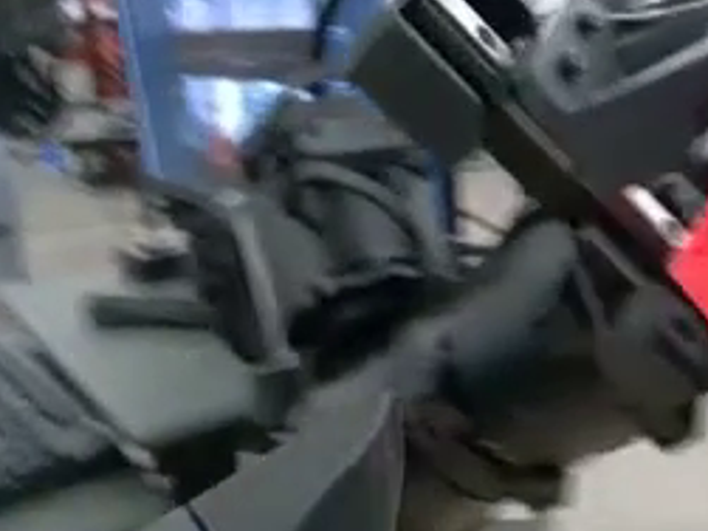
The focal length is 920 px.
- In terms of distance from the camera, by what margin does point (430, 399) exceed point (652, 391)? No need to be exact.
- I'd say 3 cm.
- Guess how far point (23, 207) is from the lens. No need to be exact.
- Estimated at 434 cm.
- Given point (472, 32) and point (348, 436), return the one farther from the camera.
- The more distant is point (472, 32).
- Estimate the distance that separates point (300, 456) and point (23, 207). No need to be exact.
- Looks like 448 cm.
